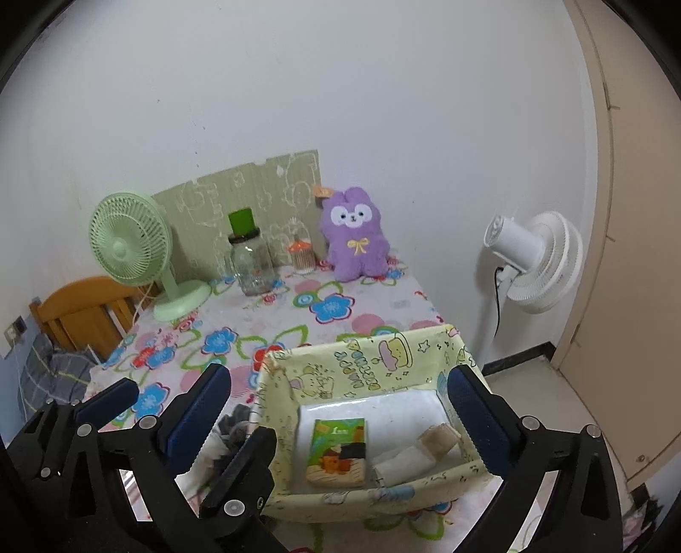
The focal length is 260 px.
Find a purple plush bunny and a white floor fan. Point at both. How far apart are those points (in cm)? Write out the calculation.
Purple plush bunny: pixel (351, 221), depth: about 54.7 cm
White floor fan: pixel (542, 256), depth: about 50.8 cm
Offset in the image plane: about 49.0 cm
Depth offset = 54.7 - 50.8 = 3.9 cm
Distance = sqrt(offset in the image plane^2 + depth offset^2) = sqrt(49.0^2 + 3.9^2) = 49.2 cm
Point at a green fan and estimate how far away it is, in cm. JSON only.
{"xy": [131, 237], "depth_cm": 38.3}
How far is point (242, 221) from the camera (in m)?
0.500
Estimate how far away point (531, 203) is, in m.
0.654
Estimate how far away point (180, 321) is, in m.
0.519
